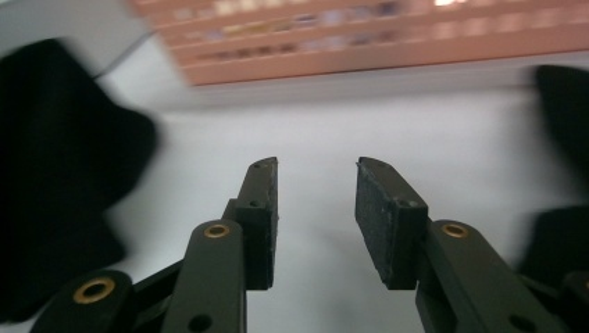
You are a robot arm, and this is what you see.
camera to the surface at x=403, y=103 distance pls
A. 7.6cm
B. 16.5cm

B. 16.5cm

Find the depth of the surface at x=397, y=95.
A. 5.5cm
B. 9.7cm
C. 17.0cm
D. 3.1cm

C. 17.0cm

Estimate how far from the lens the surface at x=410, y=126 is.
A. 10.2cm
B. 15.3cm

B. 15.3cm

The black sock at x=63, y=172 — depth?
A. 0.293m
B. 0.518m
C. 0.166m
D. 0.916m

C. 0.166m

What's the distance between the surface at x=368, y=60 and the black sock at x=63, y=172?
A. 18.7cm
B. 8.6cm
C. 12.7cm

A. 18.7cm

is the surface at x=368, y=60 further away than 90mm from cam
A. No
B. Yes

B. Yes

